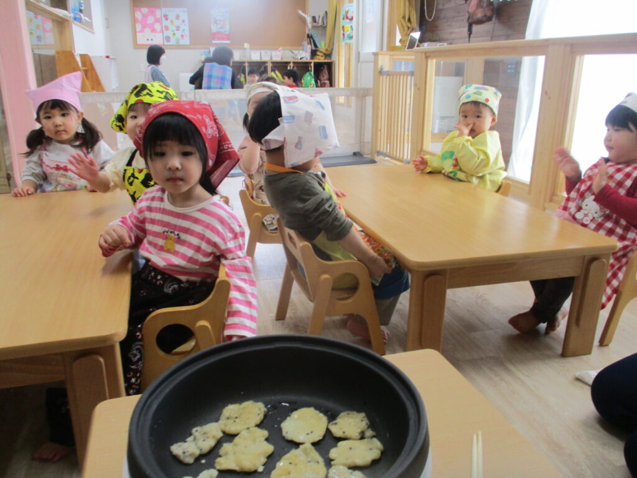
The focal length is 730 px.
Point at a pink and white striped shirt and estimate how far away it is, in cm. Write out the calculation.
Pixel: (196, 248)
Edges: (139, 197), (255, 302)
Size in pixels = sqrt((255 - 139)^2 + (302 - 197)^2) = 156 px
True size: about 33.4 cm
Distance from the camera = focal length * true size / size in pixels = 730 * 33.4 / 156 = 156.3 cm
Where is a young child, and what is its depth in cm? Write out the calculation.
Pixel: (183, 229)
Edges: (134, 392), (188, 101)
Size in pixels = sqrt((188 - 134)^2 + (392 - 101)^2) = 296 px
True size: about 62.8 cm
Distance from the camera = focal length * true size / size in pixels = 730 * 62.8 / 296 = 154.9 cm
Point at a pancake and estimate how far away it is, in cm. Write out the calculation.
Pixel: (304, 426)
Edges: (281, 430), (326, 422)
Size in pixels = sqrt((326 - 281)^2 + (430 - 422)^2) = 46 px
True size: about 6.4 cm
Distance from the camera = focal length * true size / size in pixels = 730 * 6.4 / 46 = 101.6 cm
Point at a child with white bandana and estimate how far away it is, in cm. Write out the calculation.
Pixel: (315, 199)
Edges: (267, 96), (387, 338)
Size in pixels = sqrt((387 - 267)^2 + (338 - 96)^2) = 270 px
True size: about 64.4 cm
Distance from the camera = focal length * true size / size in pixels = 730 * 64.4 / 270 = 174.1 cm
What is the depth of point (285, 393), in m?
1.050
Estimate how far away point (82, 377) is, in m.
1.301
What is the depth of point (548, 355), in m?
1.963
